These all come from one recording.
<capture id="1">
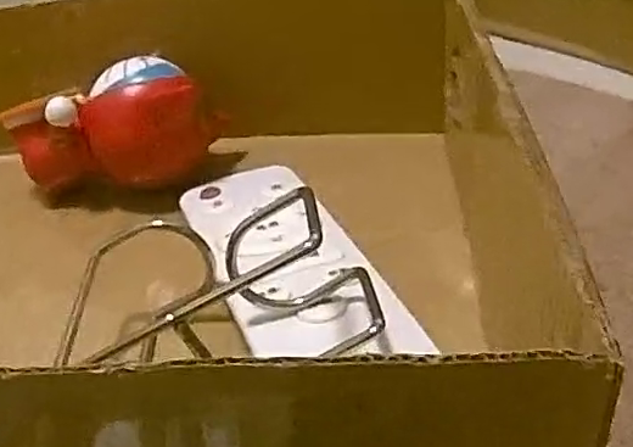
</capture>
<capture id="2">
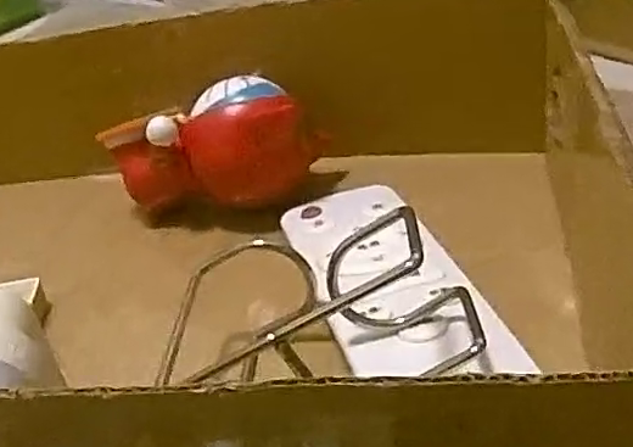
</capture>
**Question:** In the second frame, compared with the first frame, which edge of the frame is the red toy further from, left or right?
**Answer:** Left.

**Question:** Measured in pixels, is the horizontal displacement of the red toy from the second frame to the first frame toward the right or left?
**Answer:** Left.

